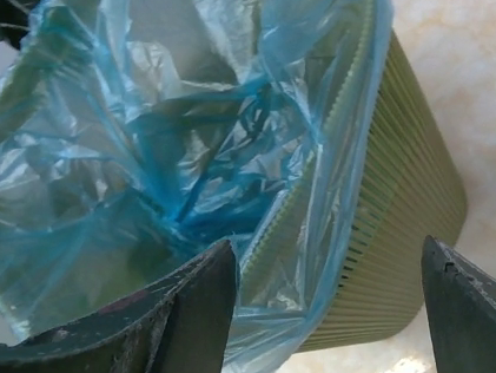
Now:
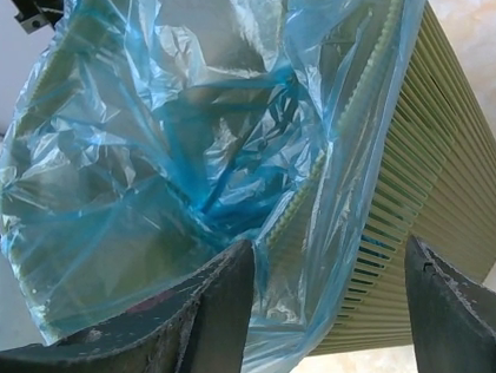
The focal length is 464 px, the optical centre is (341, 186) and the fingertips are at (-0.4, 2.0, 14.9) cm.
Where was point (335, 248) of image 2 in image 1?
[328, 240]
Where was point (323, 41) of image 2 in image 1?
[307, 56]
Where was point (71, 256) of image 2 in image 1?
[46, 272]
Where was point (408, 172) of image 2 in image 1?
[377, 172]
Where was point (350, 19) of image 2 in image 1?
[329, 35]
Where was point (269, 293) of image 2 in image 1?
[269, 284]
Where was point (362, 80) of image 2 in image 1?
[343, 89]
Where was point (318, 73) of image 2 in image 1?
[304, 84]
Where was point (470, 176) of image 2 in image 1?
[427, 176]
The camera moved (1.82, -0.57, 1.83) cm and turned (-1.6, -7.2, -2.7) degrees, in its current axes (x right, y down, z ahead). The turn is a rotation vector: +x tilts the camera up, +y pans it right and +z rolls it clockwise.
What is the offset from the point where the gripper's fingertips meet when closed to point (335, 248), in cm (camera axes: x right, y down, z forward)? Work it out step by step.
Same point in image 1: (328, 240)
Lens distortion: small
With the camera's turn undone = (328, 240) rotated by (1.6, 7.2, 2.7) degrees = (384, 228)
Parallax in x = 384 − 335 = 49 px
Pixels from centre = 384 − 341 = 43 px
Depth = (focal length × move right − pixels from centre × move ahead) / parallax = (464 × 1.82 − 43 × 1.83) / 49 = (844.48 − 78.69) / 49 = 765.79 / 49 = 15.6 cm
Right of the camera = (x − centre x) × depth / focal length = (335 − 341) × 15.6 / 464 = -0.2 cm
Down from the camera = (y − centre y) × depth / focal length = (248 − 186) × 15.6 / 464 = 2.1 cm
From the fingertips = (right, down, depth) − fingertips = (-0.2, 2.1, 15.6) − (-0.4, 2.0, 14.9) = (0.2, 0.1, 0.7) cm
Between the fingers? yes
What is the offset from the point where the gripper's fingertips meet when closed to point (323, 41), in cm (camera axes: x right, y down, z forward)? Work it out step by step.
Same point in image 1: (307, 56)
Lens distortion: small
With the camera's turn undone = (307, 56) rotated by (1.6, 7.2, 2.7) degrees = (372, 42)
Parallax in x = 372 − 323 = 49 px
Pixels from centre = 372 − 341 = 31 px
Depth = (focal length × move right − pixels from centre × move ahead) / parallax = (464 × 1.82 − 31 × 1.83) / 49 = (844.48 − 56.73) / 49 = 787.75 / 49 = 16.1 cm
Right of the camera = (x − centre x) × depth / focal length = (323 − 341) × 16.1 / 464 = -0.6 cm
Down from the camera = (y − centre y) × depth / focal length = (41 − 186) × 16.1 / 464 = -5.0 cm
From the fingertips = (right, down, depth) − fingertips = (-0.6, -5.0, 16.1) − (-0.4, 2.0, 14.9) = (-0.2, -7.0, 1.2) cm
Between the fingers? no
